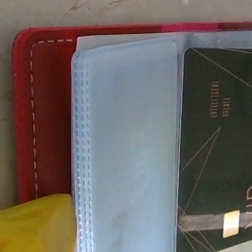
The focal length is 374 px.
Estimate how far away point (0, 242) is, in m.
0.069
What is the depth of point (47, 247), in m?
0.075
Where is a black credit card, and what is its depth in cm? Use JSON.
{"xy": [232, 148], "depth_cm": 15.3}
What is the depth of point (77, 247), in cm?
9.5
